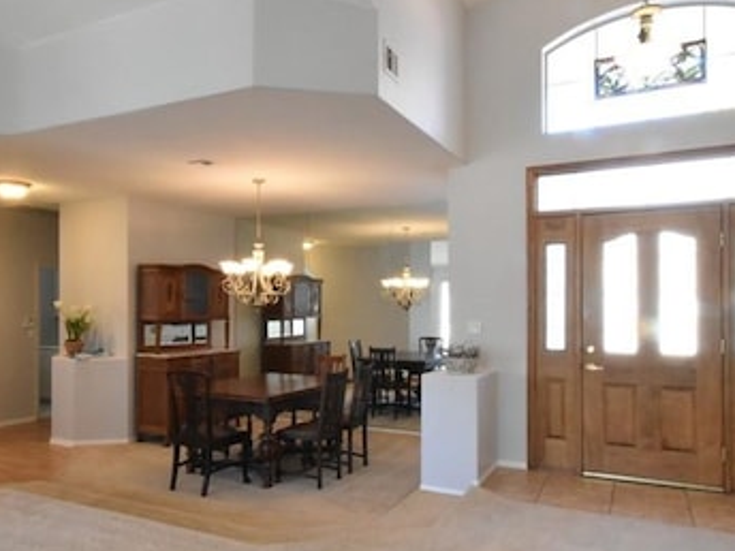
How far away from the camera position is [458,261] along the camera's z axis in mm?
5229

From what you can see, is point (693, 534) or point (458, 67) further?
point (458, 67)

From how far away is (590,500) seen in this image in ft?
13.9

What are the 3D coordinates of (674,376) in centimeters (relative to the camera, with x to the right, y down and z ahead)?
(218, 74, 465)

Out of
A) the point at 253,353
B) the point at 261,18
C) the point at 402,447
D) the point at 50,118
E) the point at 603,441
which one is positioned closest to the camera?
the point at 261,18

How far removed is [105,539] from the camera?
3293 millimetres

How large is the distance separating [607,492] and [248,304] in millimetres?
5219

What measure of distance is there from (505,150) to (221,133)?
2.32m

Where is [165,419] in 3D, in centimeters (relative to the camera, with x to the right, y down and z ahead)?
(-222, 158, 641)

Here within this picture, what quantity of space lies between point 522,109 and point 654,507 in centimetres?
306

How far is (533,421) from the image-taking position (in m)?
4.96

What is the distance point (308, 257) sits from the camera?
38.8ft

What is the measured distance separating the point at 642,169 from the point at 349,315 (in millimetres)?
7581

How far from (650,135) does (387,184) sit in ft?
7.64

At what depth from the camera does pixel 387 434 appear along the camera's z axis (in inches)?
281

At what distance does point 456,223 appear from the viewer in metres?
5.26

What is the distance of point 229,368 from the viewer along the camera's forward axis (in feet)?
24.9

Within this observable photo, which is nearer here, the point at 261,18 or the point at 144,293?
the point at 261,18

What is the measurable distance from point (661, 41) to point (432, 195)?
8.43 feet

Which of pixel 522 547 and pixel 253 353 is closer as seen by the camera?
pixel 522 547

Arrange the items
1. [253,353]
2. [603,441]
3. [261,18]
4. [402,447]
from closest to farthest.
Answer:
[261,18] → [603,441] → [402,447] → [253,353]

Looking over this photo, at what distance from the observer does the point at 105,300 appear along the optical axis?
6605mm

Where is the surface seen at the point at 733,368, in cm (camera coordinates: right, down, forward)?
(251, 66, 452)
